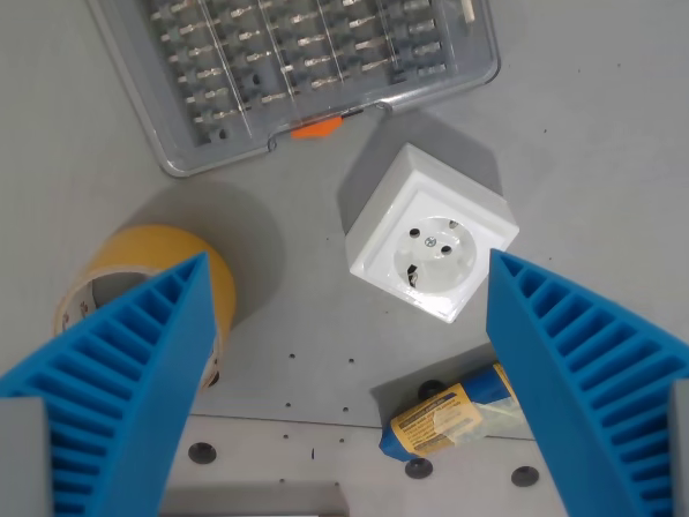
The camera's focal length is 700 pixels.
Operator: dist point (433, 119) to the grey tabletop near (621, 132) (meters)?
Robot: 0.097 meters.
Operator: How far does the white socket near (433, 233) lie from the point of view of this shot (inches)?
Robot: 13.7 inches.
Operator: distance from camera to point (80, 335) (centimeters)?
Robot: 10.8 centimeters.
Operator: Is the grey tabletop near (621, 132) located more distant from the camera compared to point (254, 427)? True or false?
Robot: False.
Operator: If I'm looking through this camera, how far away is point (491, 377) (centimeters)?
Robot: 40.4 centimeters.
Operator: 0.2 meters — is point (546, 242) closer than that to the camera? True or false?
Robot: False.
